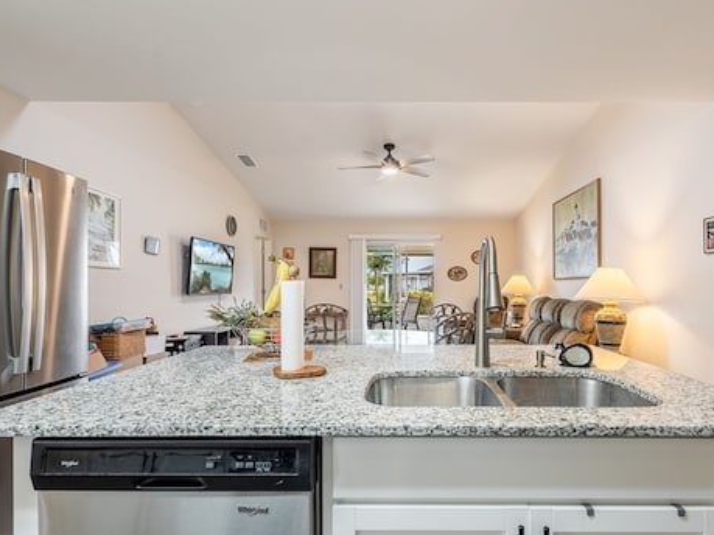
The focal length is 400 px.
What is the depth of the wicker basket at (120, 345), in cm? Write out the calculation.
Edges: (94, 340), (145, 337)
True size ≈ 36.0 cm
Size in pixels = sqrt((145 - 94)^2 + (340 - 337)^2) = 51 px
Depth = focal length * true size / size in pixels = 400 * 36.0 / 51 = 282.4 cm
